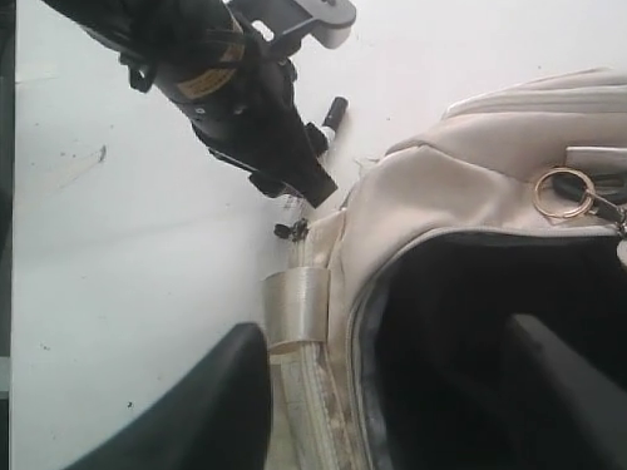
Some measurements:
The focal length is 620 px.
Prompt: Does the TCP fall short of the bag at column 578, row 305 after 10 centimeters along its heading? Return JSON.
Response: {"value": true}

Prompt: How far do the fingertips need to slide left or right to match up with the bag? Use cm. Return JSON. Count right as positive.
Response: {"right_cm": 12.1}

